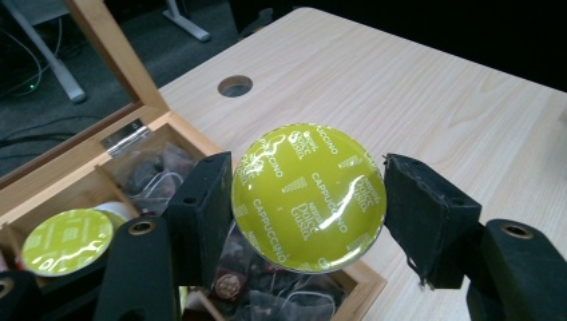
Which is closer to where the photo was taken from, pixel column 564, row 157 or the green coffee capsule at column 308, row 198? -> The green coffee capsule at column 308, row 198
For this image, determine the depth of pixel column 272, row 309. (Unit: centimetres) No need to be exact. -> About 19 cm
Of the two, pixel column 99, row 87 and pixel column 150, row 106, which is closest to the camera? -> Pixel column 150, row 106
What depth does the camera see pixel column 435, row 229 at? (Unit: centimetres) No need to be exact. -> About 7 cm
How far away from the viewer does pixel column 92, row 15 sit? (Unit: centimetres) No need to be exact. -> About 22 cm
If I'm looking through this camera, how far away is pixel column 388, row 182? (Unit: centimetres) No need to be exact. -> About 9 cm
